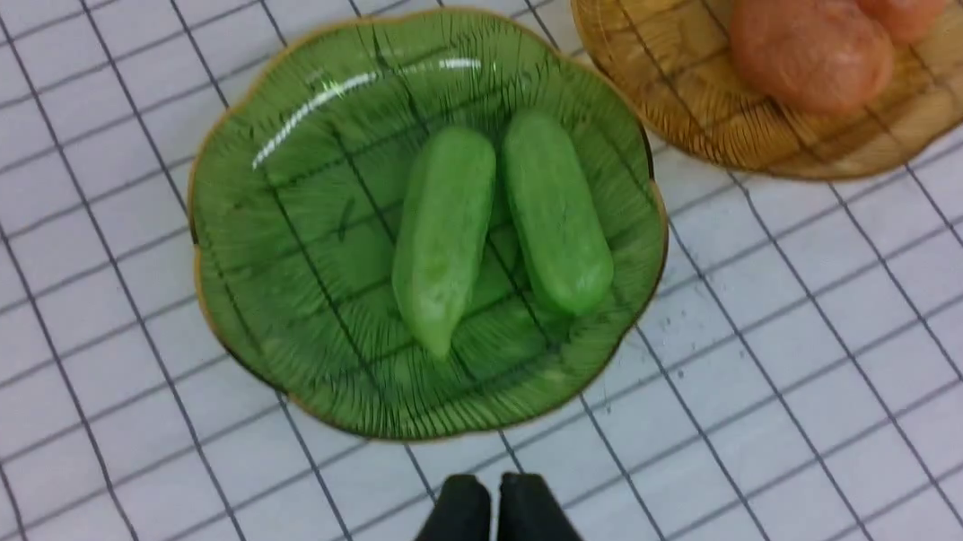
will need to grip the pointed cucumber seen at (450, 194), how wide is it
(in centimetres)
I'd put it at 4.5 centimetres.
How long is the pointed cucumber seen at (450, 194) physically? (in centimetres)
around 11.9 centimetres
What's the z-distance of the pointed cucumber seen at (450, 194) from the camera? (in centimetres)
I'd estimate 41.8 centimetres.
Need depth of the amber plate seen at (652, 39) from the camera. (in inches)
Around 19.6 inches.
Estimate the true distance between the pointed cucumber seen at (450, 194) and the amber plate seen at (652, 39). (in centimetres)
Just about 18.2 centimetres.
